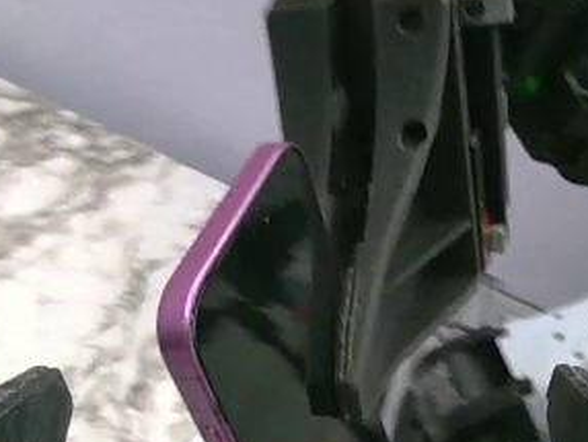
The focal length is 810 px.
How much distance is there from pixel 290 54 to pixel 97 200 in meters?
0.527

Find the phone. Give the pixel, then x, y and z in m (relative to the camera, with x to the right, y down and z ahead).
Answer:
[286,397], at (-0.002, 0.043, 0.195)

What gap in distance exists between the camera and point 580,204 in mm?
781

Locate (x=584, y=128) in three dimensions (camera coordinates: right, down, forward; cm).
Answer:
(12.3, -3.9, 33.7)

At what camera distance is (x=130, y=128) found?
34.07 inches

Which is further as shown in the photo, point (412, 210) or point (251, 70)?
point (251, 70)

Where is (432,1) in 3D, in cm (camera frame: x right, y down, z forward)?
(3.9, -6.2, 23.0)

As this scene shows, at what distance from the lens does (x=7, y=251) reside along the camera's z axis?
65.7 cm

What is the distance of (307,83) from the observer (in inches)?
9.71

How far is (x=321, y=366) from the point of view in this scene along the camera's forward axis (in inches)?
8.55

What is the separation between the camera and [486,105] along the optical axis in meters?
0.259

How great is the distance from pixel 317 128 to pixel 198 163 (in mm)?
631

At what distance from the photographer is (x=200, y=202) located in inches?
31.20

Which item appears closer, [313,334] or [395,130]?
[313,334]

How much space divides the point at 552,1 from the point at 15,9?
25.86 inches

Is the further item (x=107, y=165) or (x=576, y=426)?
(x=107, y=165)

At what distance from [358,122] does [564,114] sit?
0.128 meters

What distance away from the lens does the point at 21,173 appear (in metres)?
0.736
